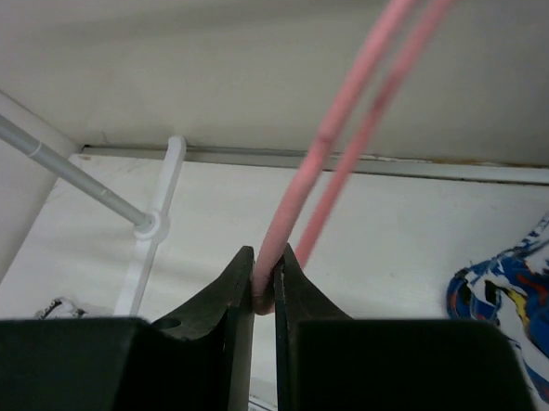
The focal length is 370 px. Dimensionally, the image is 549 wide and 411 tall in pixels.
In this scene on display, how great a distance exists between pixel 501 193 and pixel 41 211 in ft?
2.818

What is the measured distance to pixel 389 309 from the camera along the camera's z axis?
45.8 centimetres

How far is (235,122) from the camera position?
0.600 m

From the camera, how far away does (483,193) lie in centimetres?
47.9

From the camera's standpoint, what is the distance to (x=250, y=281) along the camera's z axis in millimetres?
107

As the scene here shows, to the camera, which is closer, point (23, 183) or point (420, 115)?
point (420, 115)

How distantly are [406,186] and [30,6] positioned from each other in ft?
1.849

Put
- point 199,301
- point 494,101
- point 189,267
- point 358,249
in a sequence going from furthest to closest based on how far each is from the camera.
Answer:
point 189,267, point 358,249, point 494,101, point 199,301

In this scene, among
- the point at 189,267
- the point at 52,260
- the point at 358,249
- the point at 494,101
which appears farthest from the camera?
the point at 52,260

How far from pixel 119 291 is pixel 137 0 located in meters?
0.442

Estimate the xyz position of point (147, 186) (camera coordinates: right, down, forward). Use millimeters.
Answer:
(-244, -36, 706)

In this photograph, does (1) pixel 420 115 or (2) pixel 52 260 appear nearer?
(1) pixel 420 115

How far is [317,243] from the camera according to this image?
533 millimetres

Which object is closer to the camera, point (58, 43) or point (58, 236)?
point (58, 43)

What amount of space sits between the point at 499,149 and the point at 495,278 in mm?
259

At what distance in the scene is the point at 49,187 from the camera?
0.823 m

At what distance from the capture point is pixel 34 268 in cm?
71.7

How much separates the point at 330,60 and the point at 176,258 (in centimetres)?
38.9

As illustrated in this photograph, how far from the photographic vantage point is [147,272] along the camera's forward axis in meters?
0.609

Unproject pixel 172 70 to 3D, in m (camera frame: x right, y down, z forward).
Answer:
(-0.146, -0.192, 0.522)

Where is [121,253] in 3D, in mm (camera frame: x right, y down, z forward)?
(-272, 86, 654)

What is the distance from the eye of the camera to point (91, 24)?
481mm

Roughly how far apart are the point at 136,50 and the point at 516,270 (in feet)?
1.684
